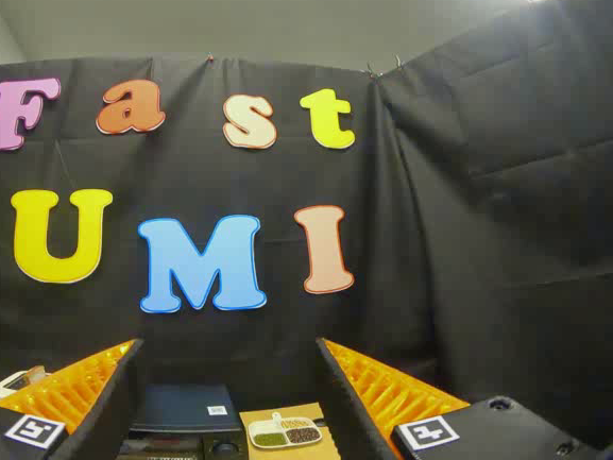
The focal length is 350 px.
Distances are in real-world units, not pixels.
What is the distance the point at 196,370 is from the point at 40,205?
2.350 ft

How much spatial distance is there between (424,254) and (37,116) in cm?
138.7

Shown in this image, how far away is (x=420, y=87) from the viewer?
3.712 ft

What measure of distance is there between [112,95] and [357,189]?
93.2 cm

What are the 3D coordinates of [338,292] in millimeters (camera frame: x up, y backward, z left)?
(-216, -1037, -100)

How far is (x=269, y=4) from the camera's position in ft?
5.208

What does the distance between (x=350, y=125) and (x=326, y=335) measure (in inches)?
32.99

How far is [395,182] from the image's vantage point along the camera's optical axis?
3.786 feet

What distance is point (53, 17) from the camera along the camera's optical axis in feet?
4.260

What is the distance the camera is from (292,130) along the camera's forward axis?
3.802ft

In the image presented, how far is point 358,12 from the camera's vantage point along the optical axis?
168.6 centimetres

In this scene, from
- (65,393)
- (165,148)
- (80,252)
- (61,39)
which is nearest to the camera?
(65,393)

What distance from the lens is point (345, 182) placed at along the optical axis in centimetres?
115.5

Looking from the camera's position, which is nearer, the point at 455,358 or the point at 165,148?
the point at 455,358

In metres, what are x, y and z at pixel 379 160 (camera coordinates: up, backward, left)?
(0.270, -1.182, -0.263)

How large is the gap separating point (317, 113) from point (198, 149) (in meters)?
0.473

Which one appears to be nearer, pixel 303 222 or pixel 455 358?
pixel 455 358

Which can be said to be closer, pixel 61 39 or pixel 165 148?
pixel 165 148

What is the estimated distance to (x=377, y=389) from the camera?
0.353 feet

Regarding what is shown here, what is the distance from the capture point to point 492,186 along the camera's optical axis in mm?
860

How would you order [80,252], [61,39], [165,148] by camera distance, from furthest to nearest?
1. [61,39]
2. [165,148]
3. [80,252]

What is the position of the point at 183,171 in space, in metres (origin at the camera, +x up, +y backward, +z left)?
(0.202, -0.989, 0.368)

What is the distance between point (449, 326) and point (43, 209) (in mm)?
1232
